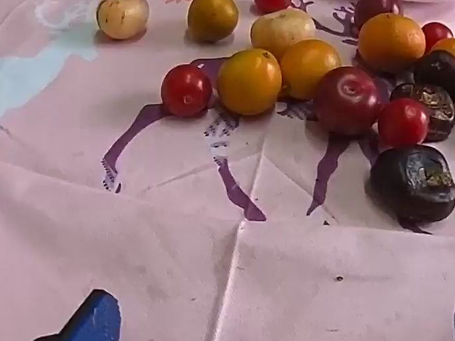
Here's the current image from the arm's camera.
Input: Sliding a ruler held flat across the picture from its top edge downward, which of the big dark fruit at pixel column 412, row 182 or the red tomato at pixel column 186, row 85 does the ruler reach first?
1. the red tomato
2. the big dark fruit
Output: 1
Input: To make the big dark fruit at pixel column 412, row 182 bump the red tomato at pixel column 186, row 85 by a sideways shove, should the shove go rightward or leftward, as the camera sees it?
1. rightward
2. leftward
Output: 2
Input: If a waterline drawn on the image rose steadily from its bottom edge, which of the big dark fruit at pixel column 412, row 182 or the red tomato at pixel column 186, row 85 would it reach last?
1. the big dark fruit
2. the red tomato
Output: 2
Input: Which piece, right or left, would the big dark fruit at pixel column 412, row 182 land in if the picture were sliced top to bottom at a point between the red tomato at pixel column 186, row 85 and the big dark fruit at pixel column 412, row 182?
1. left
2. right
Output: 2
